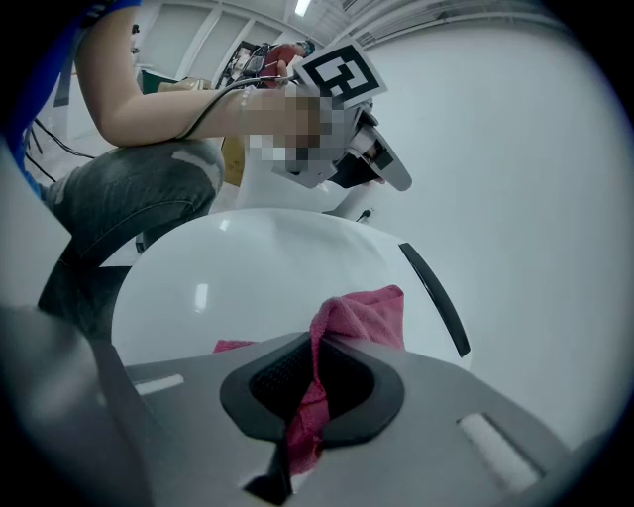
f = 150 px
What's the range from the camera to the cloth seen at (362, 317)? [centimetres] 11 cm
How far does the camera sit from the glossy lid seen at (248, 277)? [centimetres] 14 cm
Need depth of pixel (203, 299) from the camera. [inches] 4 in
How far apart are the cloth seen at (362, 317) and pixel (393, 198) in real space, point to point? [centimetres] 71 cm
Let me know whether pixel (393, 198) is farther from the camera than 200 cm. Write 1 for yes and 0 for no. 0
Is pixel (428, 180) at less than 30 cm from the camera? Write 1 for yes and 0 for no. 0
